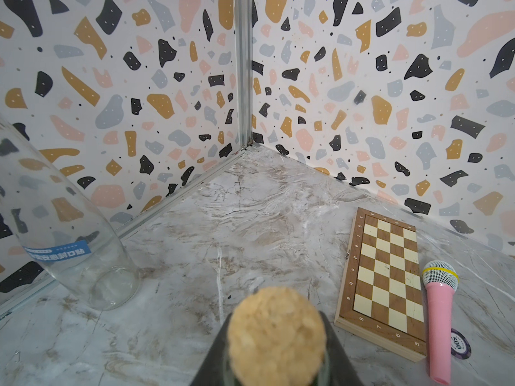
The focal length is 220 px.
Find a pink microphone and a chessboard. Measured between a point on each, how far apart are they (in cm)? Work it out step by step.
Pink microphone: at (441, 279), depth ~ 35.8 cm
Chessboard: at (381, 295), depth ~ 34.1 cm
Offset across the image ~ 11.0 cm
Depth offset = 35.8 - 34.1 = 1.7 cm
Straight-line distance = sqrt(offset across the image**2 + depth offset**2) = sqrt(11.0**2 + 1.7**2) = 11.1 cm
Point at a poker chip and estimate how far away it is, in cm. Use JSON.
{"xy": [460, 347], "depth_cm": 32.6}
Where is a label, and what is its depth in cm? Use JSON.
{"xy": [63, 252], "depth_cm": 22.9}
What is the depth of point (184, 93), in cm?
48.3
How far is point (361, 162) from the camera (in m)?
0.567
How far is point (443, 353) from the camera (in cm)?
29.8
